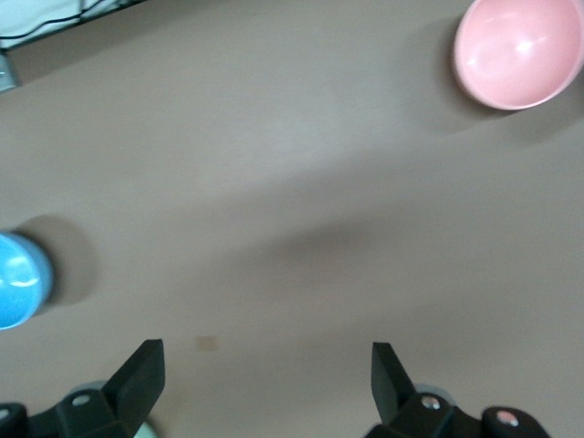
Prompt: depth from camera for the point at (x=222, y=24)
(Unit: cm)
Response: 43.5

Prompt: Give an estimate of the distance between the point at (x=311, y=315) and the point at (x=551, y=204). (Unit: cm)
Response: 35.2

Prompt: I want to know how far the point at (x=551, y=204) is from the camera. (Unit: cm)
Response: 45.9

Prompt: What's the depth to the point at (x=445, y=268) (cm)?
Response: 47.9

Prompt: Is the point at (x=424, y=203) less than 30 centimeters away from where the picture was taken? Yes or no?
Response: No

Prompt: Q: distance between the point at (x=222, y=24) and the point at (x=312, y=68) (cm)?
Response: 12.5

